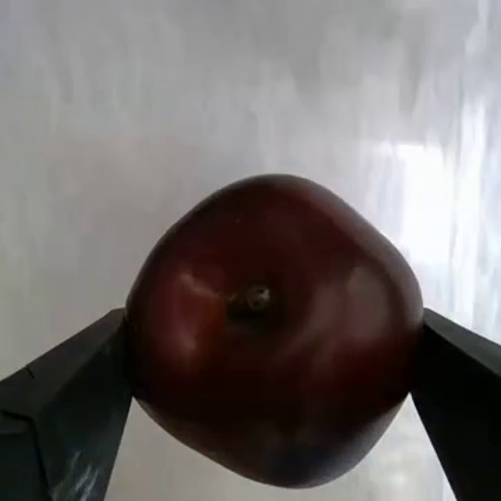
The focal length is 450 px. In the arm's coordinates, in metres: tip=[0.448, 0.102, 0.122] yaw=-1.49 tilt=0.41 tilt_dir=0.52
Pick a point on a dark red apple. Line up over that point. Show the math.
Dark red apple: at (273, 330)
Going straight down, the gripper lands at: (270, 333)
Offset right in the picture ≈ 0.003 m
Offset up in the picture ≈ 0.006 m
Picture right, in the arm's axes = (cos(yaw), sin(yaw)) = (cos(-1.49), sin(-1.49)) = (0.081, -0.997)
Picture up, in the arm's axes = (-sin(yaw), cos(yaw)) = (0.997, 0.081)
Move = offset right × picture right + offset up × picture up = 0.003 × (0.081, -0.997) + 0.006 × (0.997, 0.081) = (0.006, -0.003) m
Target = tip + move = (0.448, 0.102) + (0.006, -0.003) = (0.454, 0.099) m
Distance to move = √(0.006² + (-0.003)²) = 0.007 m
Lined up before moving (within 0.02 m)? 0.007 < 0.02, so yes
